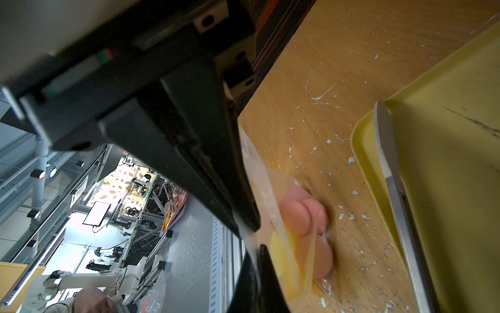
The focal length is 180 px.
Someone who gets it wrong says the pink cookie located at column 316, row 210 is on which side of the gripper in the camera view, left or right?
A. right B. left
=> B.
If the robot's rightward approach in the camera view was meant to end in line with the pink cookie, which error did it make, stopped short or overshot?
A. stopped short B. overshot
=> A.
